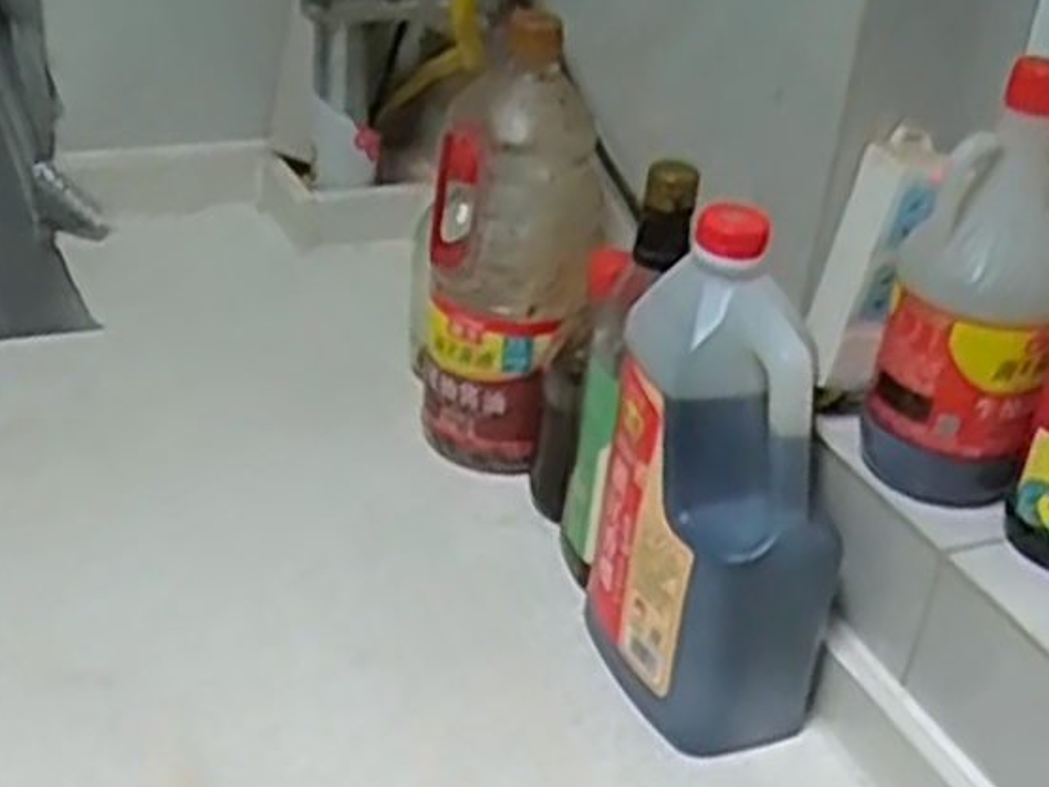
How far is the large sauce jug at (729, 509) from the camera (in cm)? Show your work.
Opposite edges: (768, 218), (686, 755)
Actual span ≈ 28.0 cm
Span in pixels = √((768 - 686)² + (755 - 218)²) = 543 px
Focal length ≈ 1450 px
Depth = focal length · actual span / span in pixels = 1450 · 28.0 / 543 = 74.8 cm
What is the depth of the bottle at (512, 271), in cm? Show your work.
Opposite edges: (530, 8), (500, 475)
Actual span ≈ 30.7 cm
Span in pixels = √((530 - 500)² + (475 - 8)²) = 468 px
Depth = focal length · actual span / span in pixels = 1450 · 30.7 / 468 = 95.1 cm
